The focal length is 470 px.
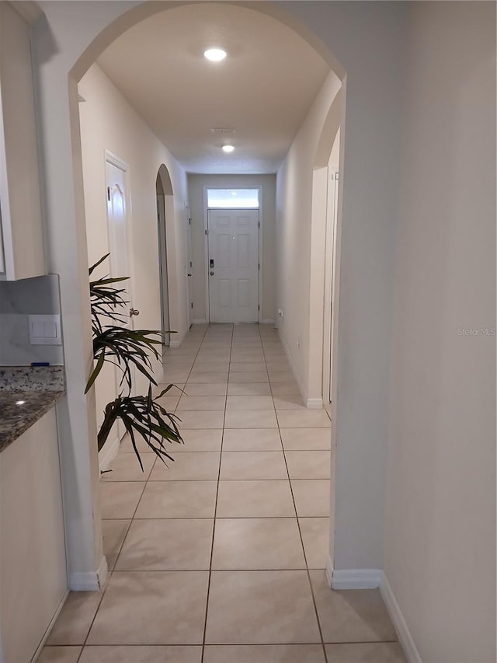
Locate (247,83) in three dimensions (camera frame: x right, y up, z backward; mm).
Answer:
(-8, 1664, -3186)

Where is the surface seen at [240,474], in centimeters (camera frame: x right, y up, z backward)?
(-5, -88, -293)

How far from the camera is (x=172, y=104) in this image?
3.67 m

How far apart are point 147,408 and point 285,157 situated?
4.73m

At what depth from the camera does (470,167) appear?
1.19 m

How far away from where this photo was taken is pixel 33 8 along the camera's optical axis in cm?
158

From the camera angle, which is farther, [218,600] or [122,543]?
[122,543]

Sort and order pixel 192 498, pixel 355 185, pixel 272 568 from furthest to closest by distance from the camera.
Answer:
pixel 192 498 → pixel 272 568 → pixel 355 185

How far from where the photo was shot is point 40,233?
1724mm

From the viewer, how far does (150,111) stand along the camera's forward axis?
3854 millimetres

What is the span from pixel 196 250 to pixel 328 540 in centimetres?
627

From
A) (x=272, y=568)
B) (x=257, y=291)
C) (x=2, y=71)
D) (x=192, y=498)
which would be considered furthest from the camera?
(x=257, y=291)

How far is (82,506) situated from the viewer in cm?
194

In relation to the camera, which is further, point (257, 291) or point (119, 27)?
point (257, 291)

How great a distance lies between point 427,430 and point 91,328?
1.33 meters

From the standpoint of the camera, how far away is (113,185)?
10.5 feet

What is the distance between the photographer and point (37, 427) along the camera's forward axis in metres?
1.68

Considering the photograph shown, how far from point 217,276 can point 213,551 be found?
6.10 metres

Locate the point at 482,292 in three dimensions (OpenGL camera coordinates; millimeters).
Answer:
(560, 93, -1135)

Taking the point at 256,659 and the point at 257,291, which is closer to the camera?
the point at 256,659

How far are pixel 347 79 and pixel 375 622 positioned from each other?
2015 millimetres

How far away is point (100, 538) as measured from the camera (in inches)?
81.0

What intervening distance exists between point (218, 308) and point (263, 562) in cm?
617
